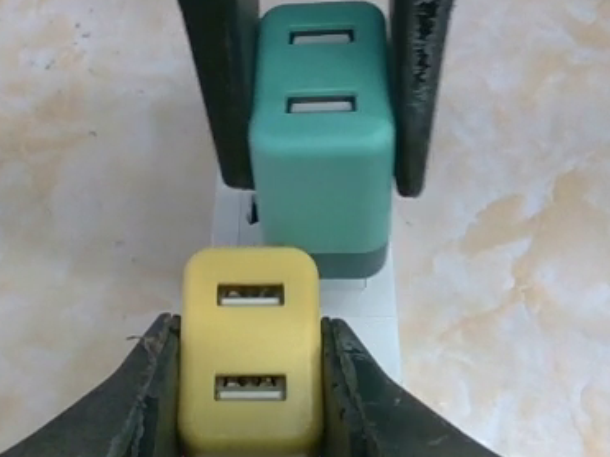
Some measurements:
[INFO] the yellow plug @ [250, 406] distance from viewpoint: 11.9cm
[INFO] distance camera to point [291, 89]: 12.9cm
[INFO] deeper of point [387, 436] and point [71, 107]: Point [71, 107]
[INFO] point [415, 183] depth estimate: 13.6cm
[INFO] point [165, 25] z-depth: 28.7cm
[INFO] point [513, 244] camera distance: 22.7cm
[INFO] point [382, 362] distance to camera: 19.8cm
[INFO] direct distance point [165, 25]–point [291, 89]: 17.7cm
